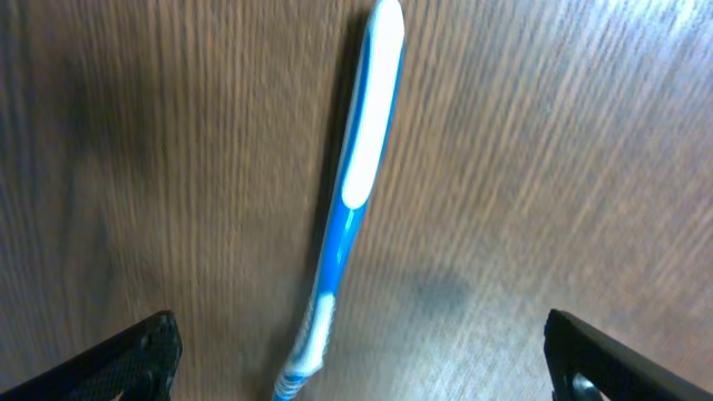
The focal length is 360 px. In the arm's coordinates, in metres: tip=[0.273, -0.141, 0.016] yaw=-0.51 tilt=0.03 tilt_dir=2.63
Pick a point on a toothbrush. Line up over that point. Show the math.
Toothbrush: at (382, 45)
Spot straight below the gripper: (355, 272)
Gap right in the picture ≈ 0.006 m
Gap up in the picture ≈ 0.070 m
Picture right, in the arm's axes = (cos(yaw), sin(yaw)) = (cos(-0.51), sin(-0.51)) = (0.873, -0.488)
Picture up, in the arm's axes = (-sin(yaw), cos(yaw)) = (0.488, 0.873)
Move = gap right * picture right + gap up * picture up = 0.006 * (0.873, -0.488) + 0.070 * (0.488, 0.873) = (0.039, 0.058) m
New position = tip + move = (0.273, -0.141) + (0.039, 0.058) = (0.312, -0.083) m
Distance to move = sqrt(0.039^2 + 0.058^2) = 0.070 m
Lined up before the move (within 0.02 m)? 0.070 >= 0.02, so no
